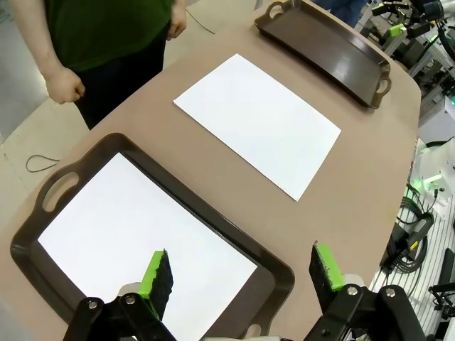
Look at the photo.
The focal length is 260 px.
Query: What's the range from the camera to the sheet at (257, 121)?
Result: Roughly 496 millimetres.
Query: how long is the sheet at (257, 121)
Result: Around 298 millimetres long.
